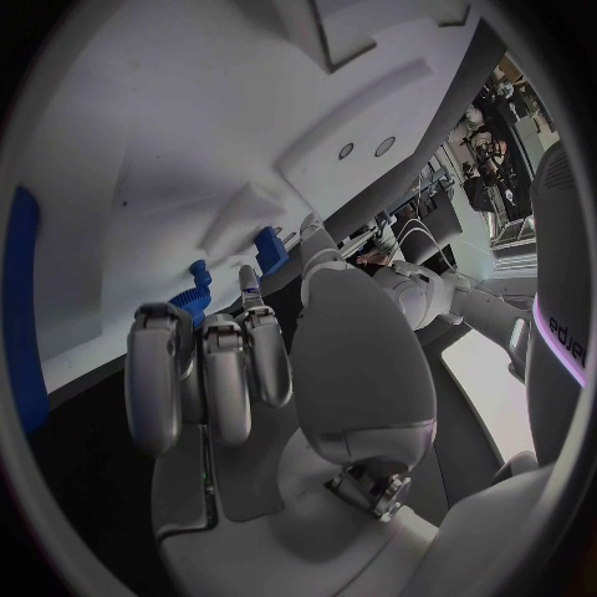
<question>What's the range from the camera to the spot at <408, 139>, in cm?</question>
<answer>approximately 11.8 cm</answer>
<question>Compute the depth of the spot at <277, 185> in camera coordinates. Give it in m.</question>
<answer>approximately 0.100 m</answer>
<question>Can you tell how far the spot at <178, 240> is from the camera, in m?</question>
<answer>approximately 0.082 m</answer>
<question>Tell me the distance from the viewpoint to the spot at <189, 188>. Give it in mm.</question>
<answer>approximately 60 mm</answer>
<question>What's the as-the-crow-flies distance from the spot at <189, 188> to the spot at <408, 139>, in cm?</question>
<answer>approximately 19.5 cm</answer>
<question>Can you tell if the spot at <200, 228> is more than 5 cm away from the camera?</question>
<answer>yep</answer>
